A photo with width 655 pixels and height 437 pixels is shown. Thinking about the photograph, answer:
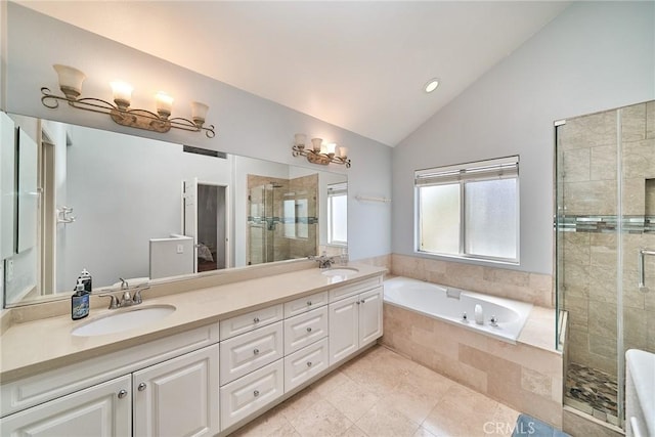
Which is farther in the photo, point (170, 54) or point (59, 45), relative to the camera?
point (170, 54)

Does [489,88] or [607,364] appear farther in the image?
[489,88]

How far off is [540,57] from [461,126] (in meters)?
0.85

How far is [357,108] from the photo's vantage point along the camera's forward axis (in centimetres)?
257

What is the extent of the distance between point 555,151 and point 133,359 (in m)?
3.45

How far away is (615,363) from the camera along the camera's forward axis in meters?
1.89

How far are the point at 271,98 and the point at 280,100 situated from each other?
0.28ft

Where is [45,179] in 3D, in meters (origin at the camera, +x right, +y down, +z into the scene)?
(-1.54, -0.21, 1.30)

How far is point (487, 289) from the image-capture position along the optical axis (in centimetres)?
266

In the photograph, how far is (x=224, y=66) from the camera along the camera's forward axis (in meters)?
1.77

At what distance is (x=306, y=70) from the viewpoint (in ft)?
6.54

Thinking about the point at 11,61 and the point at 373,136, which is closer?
the point at 11,61

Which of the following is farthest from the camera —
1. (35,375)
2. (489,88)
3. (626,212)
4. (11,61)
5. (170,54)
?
(489,88)

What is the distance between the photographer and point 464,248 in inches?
116

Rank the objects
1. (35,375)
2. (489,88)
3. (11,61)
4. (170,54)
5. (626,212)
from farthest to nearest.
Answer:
(489,88) > (626,212) > (170,54) > (11,61) > (35,375)

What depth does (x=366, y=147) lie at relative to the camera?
3105 mm

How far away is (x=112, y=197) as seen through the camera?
4.79 feet

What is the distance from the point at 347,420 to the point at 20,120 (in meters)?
2.60

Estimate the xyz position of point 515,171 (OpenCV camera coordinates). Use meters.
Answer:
(1.96, -0.49, 2.49)

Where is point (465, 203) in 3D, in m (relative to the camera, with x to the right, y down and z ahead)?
(1.70, -0.19, 2.93)

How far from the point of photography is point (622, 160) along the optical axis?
197 centimetres

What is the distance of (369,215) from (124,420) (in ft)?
9.03

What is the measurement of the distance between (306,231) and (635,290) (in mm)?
2756
